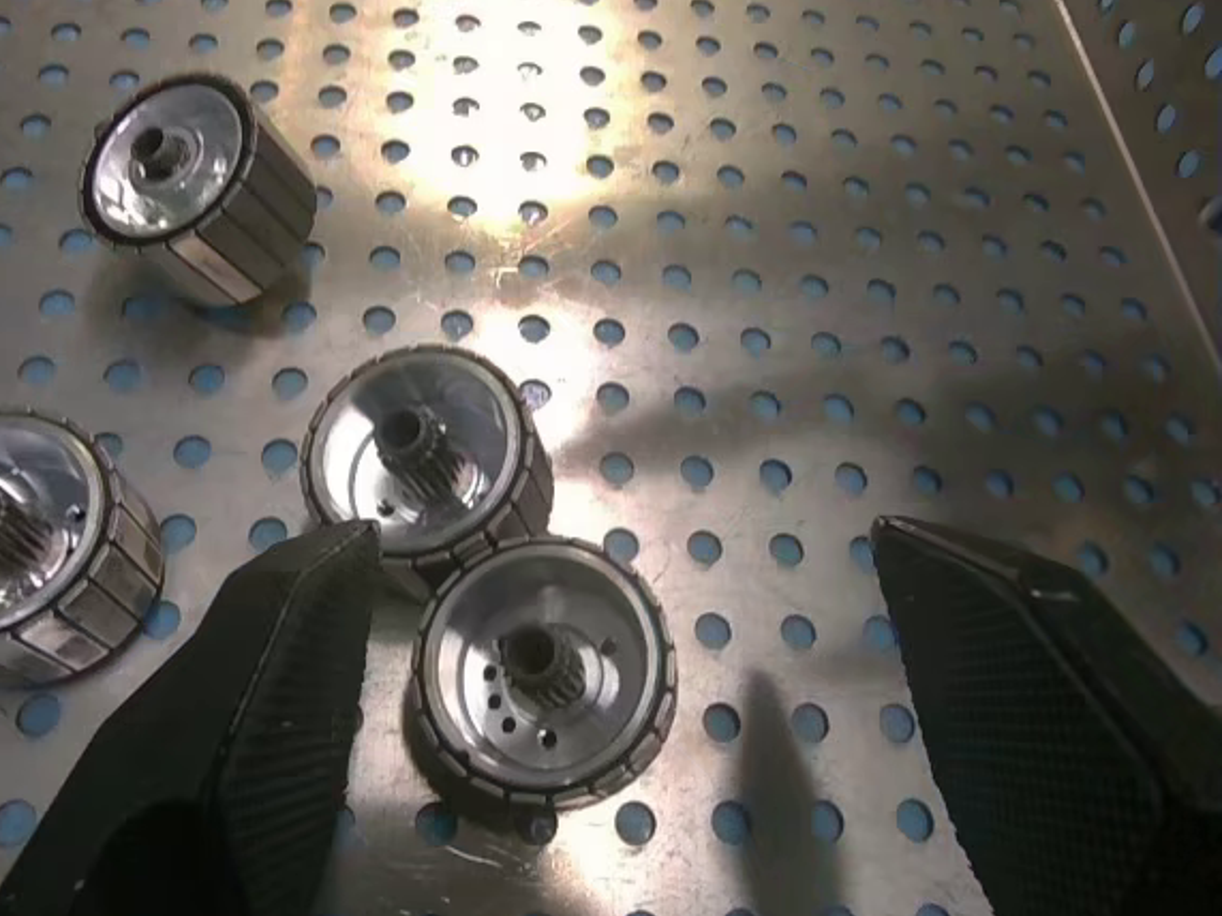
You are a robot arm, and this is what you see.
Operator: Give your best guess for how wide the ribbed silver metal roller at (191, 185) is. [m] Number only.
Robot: 0.040
